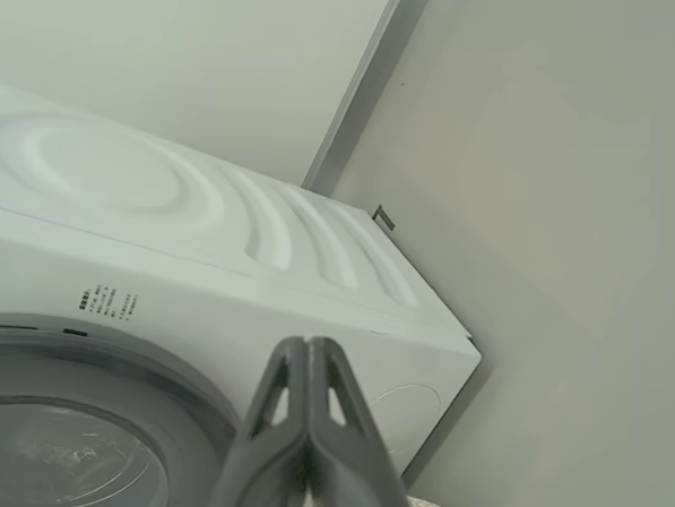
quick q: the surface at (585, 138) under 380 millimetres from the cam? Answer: No.
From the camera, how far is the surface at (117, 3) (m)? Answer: 0.869 metres.
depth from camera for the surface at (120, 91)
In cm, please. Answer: 91.5 centimetres.
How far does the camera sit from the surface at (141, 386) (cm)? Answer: 49.3 centimetres.
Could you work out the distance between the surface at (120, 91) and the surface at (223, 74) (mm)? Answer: 169 millimetres.
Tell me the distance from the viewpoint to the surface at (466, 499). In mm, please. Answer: 600 millimetres.
